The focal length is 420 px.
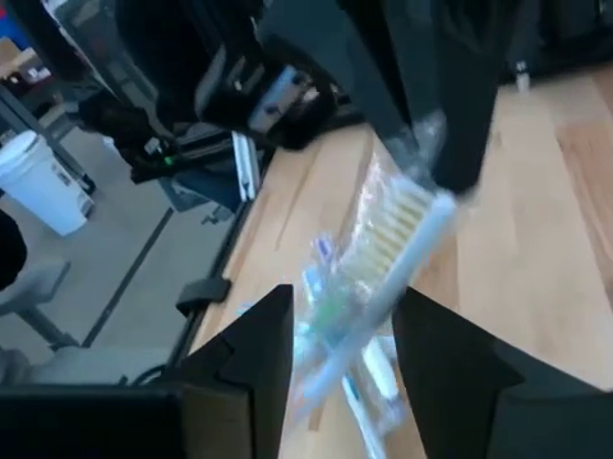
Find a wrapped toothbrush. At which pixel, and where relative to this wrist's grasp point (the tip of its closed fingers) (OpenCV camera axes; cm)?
(387,274), offset (0.9, -0.8, -1.0)

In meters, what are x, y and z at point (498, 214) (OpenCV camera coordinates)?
(0.155, -0.012, 0.334)

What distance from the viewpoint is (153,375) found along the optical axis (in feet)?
1.189

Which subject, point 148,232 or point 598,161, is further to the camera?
point 148,232

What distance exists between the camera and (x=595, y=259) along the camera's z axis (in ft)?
0.899

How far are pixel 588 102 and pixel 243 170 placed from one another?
369mm

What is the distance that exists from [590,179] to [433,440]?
1.055 ft

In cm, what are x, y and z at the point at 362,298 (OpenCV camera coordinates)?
(1.4, 1.8, 10.5)

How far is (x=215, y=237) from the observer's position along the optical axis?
204.2cm

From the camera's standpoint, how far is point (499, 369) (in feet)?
0.209

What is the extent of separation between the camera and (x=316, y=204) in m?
0.449

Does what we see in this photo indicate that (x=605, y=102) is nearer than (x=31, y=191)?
Yes

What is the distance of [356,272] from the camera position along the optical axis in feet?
0.348

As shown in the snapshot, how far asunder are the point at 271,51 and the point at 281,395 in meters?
0.106

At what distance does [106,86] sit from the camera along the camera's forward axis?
23.68 inches

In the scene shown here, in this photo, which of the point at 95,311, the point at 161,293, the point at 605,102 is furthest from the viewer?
the point at 95,311

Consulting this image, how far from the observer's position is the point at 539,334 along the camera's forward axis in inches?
10.04

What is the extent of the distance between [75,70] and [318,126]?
545 millimetres
